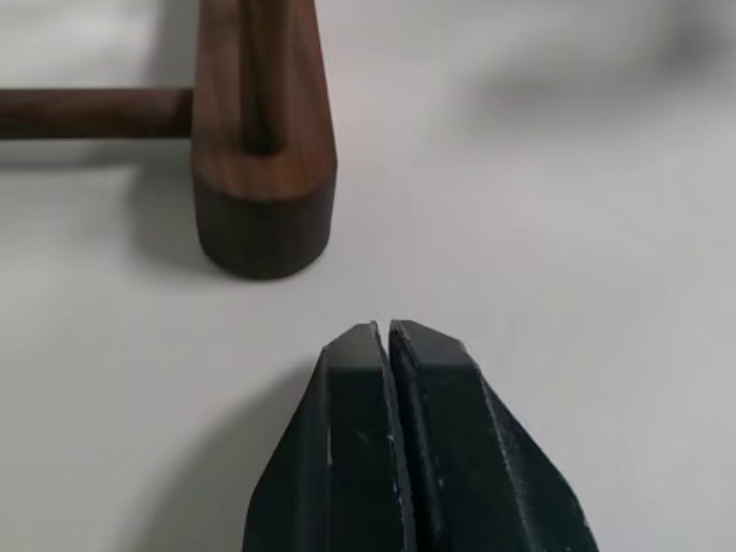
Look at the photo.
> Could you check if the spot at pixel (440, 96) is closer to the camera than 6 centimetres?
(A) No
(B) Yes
A
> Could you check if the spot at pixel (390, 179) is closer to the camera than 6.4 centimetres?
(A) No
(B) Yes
A
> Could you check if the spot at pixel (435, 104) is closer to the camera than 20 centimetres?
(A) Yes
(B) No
A
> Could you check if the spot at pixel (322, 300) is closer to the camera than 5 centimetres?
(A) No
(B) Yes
A
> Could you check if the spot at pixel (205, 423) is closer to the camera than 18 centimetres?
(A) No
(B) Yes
B
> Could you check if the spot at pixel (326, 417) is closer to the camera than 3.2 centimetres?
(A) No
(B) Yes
A
